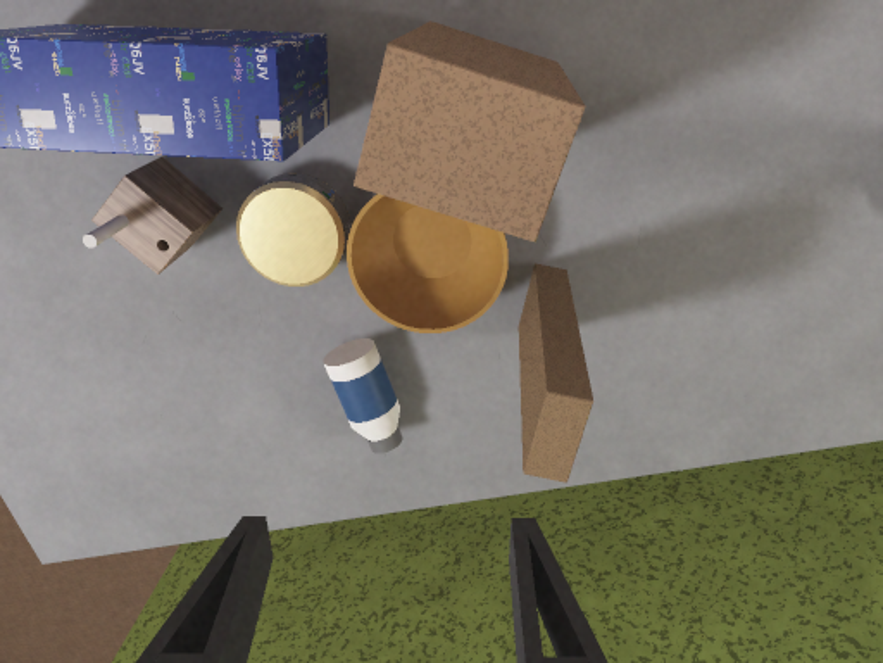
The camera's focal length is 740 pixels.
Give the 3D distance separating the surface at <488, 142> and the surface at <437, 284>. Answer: 26 cm
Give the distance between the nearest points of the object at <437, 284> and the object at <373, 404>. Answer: 4 cm
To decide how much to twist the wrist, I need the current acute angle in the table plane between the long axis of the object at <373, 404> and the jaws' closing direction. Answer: 72 degrees
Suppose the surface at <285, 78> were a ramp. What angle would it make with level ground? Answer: 89 degrees
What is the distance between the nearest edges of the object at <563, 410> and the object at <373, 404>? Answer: 12 cm
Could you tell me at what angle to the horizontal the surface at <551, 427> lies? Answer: 0 degrees
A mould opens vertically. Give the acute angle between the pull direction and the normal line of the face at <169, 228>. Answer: 1 degree
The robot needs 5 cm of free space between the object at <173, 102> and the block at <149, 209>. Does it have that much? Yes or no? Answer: no
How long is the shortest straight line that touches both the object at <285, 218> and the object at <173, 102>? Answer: 4 cm
